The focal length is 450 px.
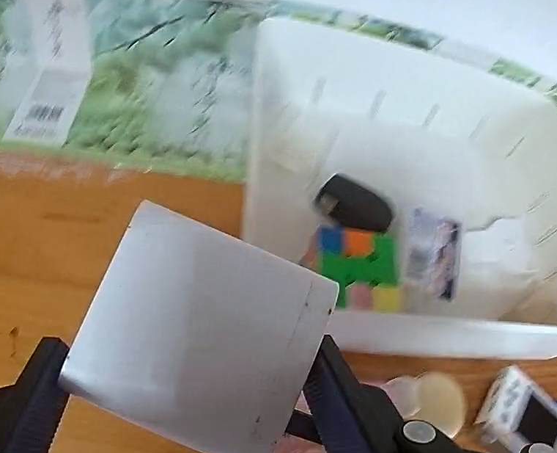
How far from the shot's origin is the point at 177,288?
10.1cm

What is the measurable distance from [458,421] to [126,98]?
0.378 m

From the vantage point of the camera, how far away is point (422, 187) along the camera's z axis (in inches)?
15.72

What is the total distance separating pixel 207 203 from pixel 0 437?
284 millimetres

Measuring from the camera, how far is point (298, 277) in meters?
0.109

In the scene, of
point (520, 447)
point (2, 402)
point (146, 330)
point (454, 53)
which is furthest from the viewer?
point (454, 53)

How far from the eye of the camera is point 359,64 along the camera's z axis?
37.7cm

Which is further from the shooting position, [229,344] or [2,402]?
[229,344]

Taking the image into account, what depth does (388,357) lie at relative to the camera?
1.014 ft

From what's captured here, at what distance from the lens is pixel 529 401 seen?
29.0cm

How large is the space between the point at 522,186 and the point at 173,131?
1.180ft

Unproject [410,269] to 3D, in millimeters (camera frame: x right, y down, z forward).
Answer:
(94, 30, 309)

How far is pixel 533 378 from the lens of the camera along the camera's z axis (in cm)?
33.0

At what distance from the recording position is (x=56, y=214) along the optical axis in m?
0.305

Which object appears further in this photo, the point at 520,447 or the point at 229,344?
the point at 520,447

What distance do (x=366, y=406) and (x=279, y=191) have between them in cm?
28.0

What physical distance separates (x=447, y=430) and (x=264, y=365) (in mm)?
238

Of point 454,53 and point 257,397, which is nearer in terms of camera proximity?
point 257,397

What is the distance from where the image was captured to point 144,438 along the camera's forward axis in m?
0.245

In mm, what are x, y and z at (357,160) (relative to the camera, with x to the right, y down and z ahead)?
(71, -58, 396)

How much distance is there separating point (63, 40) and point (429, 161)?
36.2 centimetres

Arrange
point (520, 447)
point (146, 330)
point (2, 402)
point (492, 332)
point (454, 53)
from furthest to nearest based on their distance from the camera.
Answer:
point (454, 53) > point (520, 447) > point (492, 332) > point (146, 330) > point (2, 402)

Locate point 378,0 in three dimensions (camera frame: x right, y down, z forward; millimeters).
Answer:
(89, -181, 330)
